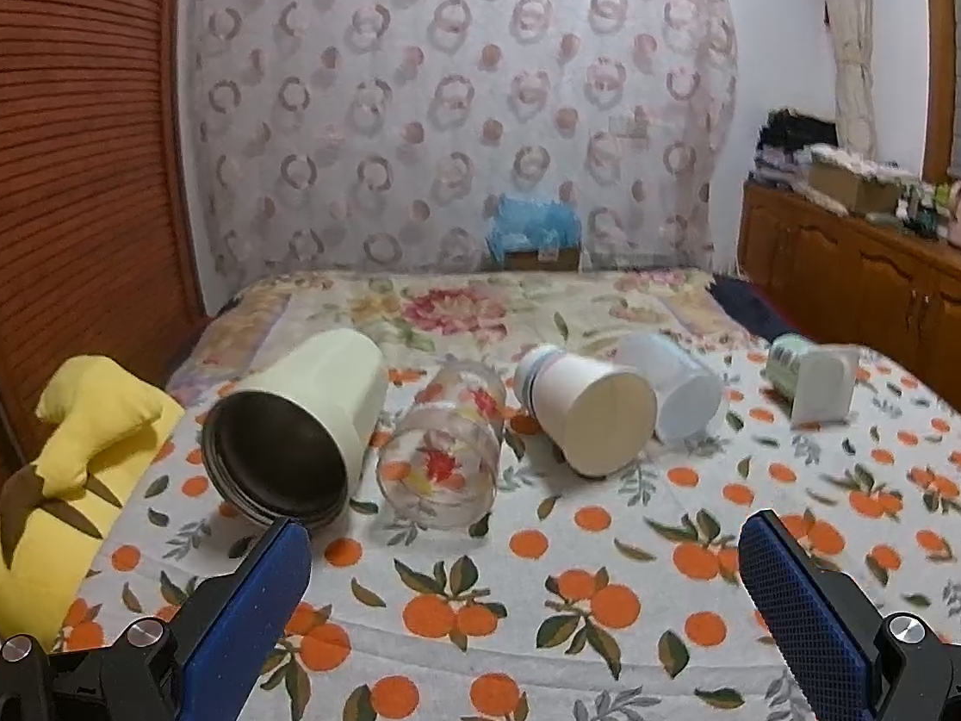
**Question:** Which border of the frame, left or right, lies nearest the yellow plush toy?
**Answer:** left

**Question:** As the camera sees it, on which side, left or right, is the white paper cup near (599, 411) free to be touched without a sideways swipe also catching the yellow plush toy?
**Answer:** right

